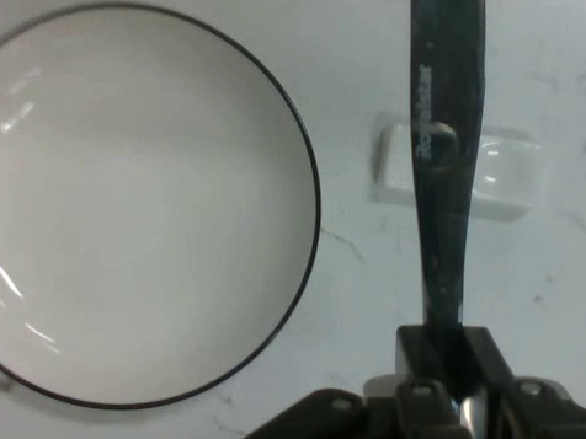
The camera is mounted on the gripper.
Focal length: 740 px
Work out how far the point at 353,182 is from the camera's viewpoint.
About 36.6 cm.
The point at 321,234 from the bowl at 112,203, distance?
I'd say 10.3 cm.
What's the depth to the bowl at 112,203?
About 36.7 cm.
